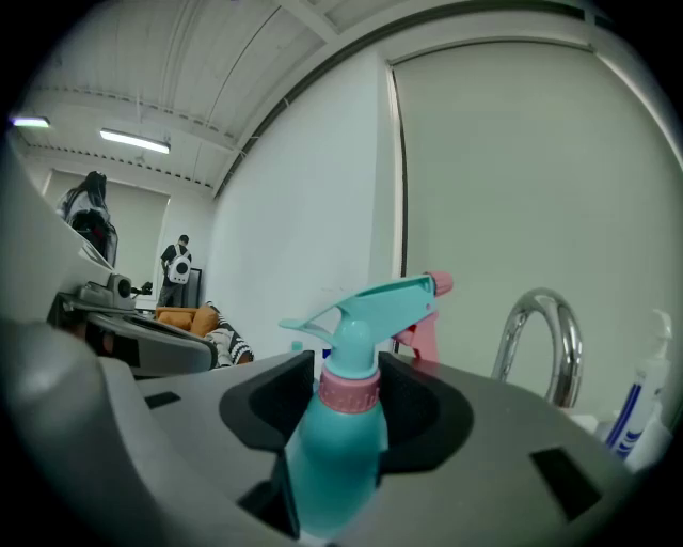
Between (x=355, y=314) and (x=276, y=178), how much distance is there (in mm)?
1028

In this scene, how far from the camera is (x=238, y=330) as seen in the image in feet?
3.038

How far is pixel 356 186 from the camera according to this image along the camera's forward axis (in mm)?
425

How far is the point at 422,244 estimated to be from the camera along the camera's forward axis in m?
0.467

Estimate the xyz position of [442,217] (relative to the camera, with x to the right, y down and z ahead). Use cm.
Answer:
(30.4, -16.8, 43.4)

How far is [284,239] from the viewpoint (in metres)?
0.647

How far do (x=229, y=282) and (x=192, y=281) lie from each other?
9.137 feet

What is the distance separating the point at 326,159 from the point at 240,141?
85.98 inches

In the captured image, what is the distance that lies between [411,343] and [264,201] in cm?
108.4

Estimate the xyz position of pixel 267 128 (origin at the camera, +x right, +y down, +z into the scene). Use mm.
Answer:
(-913, -1740, 1462)

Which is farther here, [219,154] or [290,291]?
[219,154]

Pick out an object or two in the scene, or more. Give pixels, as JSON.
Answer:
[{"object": "faucet", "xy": [568, 346]}, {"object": "spray bottle", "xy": [342, 427]}]

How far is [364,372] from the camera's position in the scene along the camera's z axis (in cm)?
7.4

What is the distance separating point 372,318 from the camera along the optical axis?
0.266 feet

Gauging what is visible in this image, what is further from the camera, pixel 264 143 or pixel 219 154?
pixel 219 154

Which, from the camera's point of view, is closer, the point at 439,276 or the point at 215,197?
the point at 439,276

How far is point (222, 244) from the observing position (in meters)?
1.664

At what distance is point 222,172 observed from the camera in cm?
229.2
